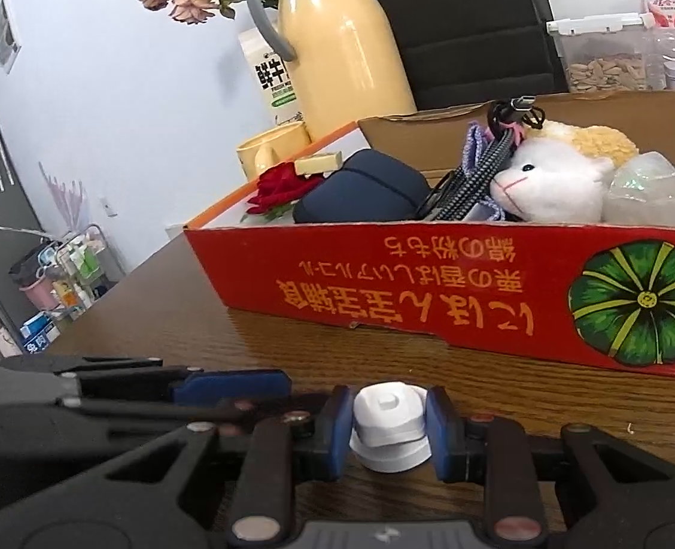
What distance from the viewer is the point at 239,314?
0.325 metres

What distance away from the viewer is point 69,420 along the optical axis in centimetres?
11.1

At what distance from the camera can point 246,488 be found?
0.216ft

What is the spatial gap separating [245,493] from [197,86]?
1074 mm

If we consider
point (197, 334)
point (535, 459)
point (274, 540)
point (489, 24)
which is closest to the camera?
point (274, 540)

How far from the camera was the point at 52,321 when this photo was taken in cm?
204.5

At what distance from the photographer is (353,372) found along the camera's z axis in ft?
0.733

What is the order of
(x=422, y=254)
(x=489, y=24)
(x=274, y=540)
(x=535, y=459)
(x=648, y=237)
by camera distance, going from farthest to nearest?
1. (x=489, y=24)
2. (x=422, y=254)
3. (x=648, y=237)
4. (x=535, y=459)
5. (x=274, y=540)

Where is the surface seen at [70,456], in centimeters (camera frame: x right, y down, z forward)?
(-6.9, 4.4, 9.1)

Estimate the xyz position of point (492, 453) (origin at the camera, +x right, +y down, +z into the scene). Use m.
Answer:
(0.029, 0.034, 0.076)

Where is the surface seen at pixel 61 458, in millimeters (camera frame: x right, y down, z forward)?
(-72, 45, 91)

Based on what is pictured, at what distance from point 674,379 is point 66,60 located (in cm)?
174.9

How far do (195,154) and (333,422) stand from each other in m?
1.130

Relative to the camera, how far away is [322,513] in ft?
0.516

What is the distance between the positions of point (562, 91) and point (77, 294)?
185.4 centimetres

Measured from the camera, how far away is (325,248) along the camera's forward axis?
220mm

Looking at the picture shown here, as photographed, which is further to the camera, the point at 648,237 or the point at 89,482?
the point at 648,237

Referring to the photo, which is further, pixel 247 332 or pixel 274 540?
pixel 247 332

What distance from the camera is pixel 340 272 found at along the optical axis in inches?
8.83

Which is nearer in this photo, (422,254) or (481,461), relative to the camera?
(481,461)

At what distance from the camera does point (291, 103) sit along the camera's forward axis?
63.5cm

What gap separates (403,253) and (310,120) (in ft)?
1.265

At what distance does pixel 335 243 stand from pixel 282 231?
35 mm
